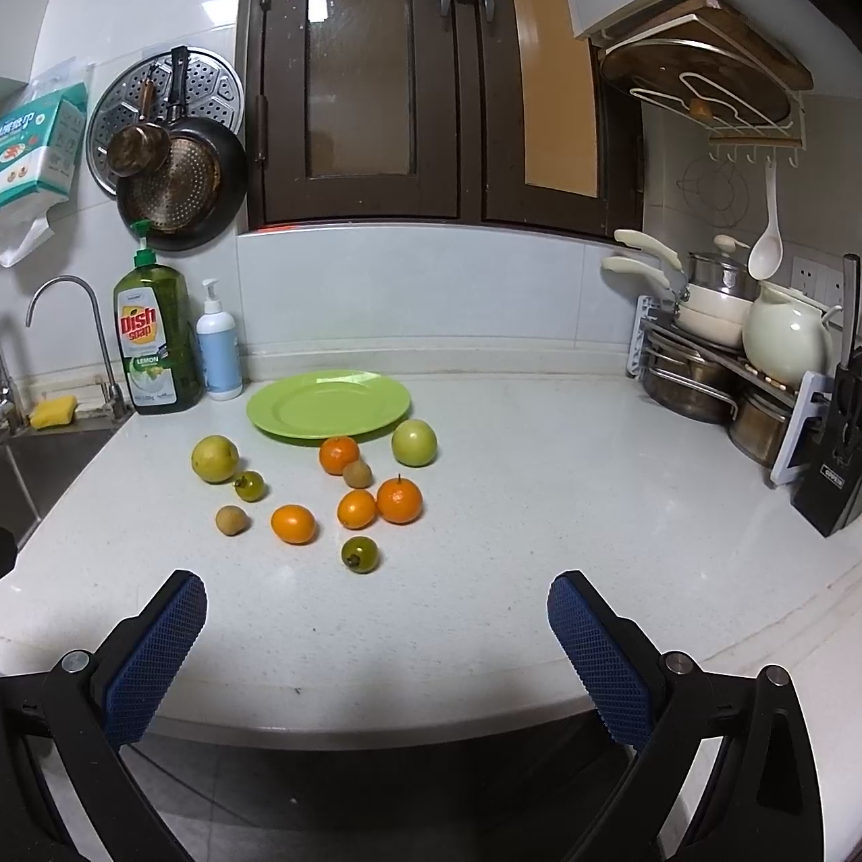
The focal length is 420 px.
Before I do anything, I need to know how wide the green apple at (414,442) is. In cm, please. Somewhere near 4.8 cm.
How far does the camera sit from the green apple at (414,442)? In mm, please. About 428 mm from the camera.
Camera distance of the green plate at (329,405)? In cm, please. Approximately 57.6 cm.
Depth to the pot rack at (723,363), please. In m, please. About 0.453 m.
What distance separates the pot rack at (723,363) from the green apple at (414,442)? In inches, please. The distance is about 19.5 in.
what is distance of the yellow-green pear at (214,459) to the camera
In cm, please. Looks like 39.9 cm.
